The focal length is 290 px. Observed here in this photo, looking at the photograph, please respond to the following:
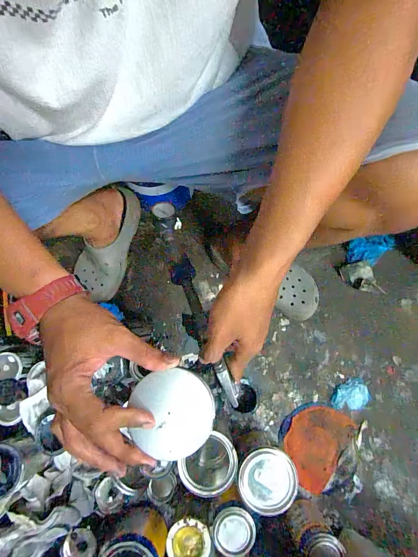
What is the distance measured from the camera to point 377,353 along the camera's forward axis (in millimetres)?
685

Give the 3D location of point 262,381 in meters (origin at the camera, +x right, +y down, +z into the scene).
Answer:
(0.122, 0.237, 0.673)

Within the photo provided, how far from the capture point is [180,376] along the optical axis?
277 mm

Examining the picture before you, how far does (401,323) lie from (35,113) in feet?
2.580

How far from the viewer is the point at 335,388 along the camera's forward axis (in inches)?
26.16

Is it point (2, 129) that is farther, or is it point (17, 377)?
point (17, 377)

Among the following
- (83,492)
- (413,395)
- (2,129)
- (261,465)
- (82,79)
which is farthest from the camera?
(413,395)

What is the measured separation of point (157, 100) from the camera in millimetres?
286

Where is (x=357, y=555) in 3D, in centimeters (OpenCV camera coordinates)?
(28.7, 53.6, 56.7)

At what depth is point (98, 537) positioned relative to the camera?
1.819 feet

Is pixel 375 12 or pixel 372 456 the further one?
pixel 372 456

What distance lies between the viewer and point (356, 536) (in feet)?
1.903

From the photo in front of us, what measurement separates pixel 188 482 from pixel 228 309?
40.7cm

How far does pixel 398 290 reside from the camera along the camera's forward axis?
693mm

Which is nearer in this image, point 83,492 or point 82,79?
point 82,79

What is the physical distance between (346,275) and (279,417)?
14.50 inches

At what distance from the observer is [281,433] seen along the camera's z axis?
639 mm

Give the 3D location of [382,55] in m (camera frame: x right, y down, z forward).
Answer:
(0.128, -0.164, 0.216)

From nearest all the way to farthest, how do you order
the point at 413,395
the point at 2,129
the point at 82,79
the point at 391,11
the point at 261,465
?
the point at 391,11 → the point at 82,79 → the point at 2,129 → the point at 261,465 → the point at 413,395

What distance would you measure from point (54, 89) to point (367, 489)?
836 mm

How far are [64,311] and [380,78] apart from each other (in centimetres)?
32.8

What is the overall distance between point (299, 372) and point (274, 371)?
0.058 metres

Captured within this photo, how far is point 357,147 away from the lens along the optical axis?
0.242 metres
